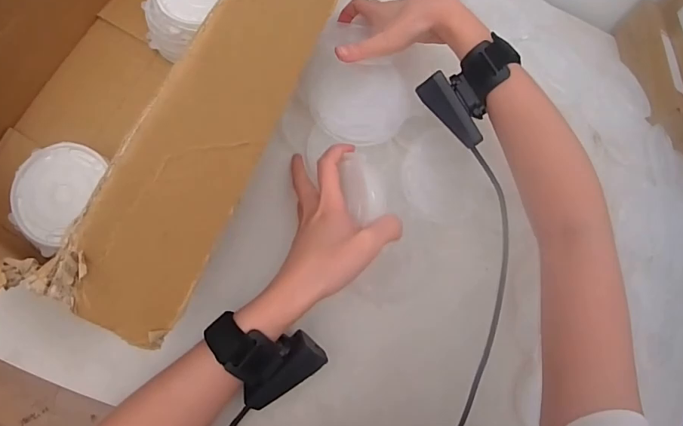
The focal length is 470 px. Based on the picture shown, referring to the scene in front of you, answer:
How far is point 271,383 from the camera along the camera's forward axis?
343mm

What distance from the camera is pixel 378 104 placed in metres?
0.417

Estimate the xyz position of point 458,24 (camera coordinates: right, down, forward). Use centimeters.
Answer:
(10.0, -14.6, 34.6)

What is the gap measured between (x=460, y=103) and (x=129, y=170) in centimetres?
27.5

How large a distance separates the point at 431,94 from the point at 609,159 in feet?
0.891

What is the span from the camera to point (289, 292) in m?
0.310

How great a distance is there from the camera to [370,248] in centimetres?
31.7

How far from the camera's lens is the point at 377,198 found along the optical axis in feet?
1.110

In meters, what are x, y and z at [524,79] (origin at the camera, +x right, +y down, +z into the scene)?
(0.146, -0.096, 0.332)

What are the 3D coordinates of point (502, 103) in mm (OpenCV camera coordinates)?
(129, -79, 341)

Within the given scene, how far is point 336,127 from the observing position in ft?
1.350

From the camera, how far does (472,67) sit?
35.1cm

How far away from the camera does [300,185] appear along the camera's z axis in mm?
385

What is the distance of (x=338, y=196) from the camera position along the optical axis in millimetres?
356
